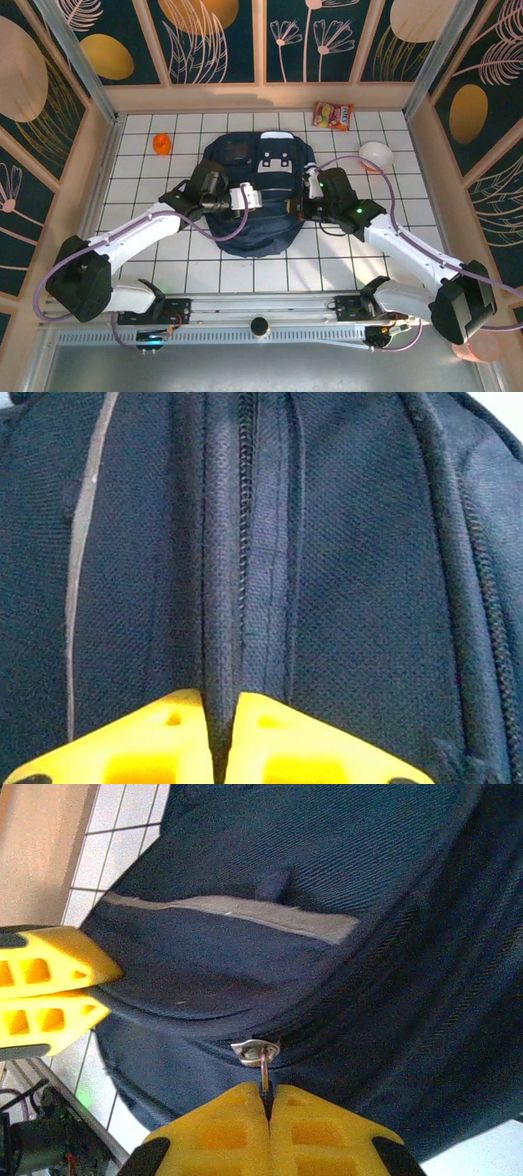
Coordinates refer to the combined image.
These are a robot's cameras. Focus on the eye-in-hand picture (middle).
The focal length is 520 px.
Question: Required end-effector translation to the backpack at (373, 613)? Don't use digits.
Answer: four centimetres right, one centimetre up and two centimetres forward

